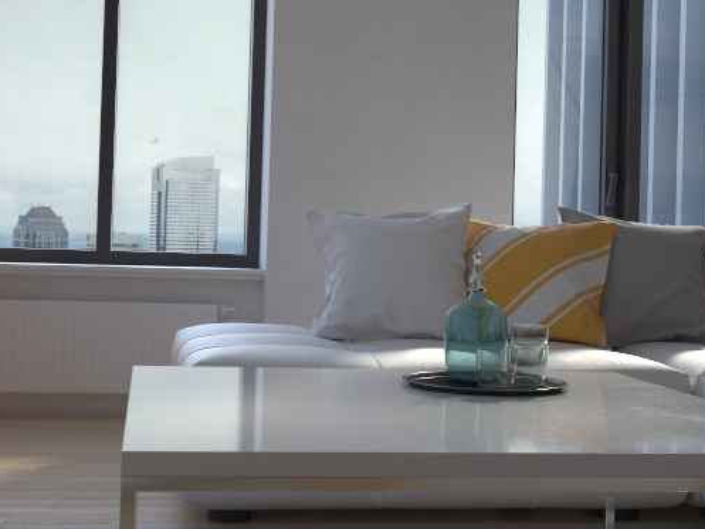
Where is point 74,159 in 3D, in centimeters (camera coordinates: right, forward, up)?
(-118, 531, 45)

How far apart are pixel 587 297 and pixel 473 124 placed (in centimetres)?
141

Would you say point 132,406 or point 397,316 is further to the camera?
point 397,316

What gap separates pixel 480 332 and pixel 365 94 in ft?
8.62

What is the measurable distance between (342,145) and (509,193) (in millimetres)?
718

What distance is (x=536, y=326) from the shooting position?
103 inches

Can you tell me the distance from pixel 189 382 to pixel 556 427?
0.79 m

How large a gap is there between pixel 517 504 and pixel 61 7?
311cm

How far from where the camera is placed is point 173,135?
5378mm

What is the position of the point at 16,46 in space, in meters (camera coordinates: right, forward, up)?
(-1.42, 5.26, 0.92)

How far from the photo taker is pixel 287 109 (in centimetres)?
499

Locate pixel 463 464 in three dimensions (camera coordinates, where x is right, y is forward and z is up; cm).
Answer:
(15, 173, -27)

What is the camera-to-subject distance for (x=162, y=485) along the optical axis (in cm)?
166

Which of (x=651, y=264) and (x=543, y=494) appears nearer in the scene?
(x=543, y=494)

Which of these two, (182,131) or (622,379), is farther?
(182,131)

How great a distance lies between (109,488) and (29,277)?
1.60m

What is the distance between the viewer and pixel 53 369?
491cm

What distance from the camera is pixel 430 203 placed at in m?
5.09

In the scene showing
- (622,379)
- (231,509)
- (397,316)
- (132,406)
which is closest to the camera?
(132,406)

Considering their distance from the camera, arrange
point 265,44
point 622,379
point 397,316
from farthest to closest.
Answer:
point 265,44 > point 397,316 > point 622,379

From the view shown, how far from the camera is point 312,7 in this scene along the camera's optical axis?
16.4 feet

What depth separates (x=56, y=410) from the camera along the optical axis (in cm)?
500

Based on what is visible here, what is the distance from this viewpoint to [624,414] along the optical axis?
2.17m
